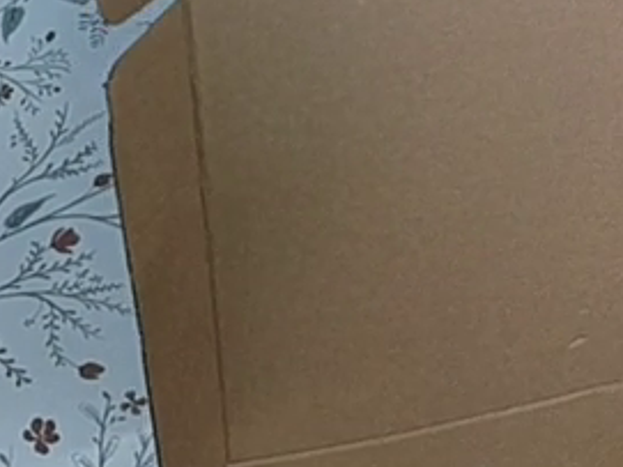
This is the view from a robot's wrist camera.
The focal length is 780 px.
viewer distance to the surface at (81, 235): 39.7 cm
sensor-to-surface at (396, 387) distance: 29.1 cm
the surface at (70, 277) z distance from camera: 38.5 cm
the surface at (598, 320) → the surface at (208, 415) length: 15.7 cm
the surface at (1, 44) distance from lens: 45.7 cm
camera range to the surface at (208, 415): 26.6 cm
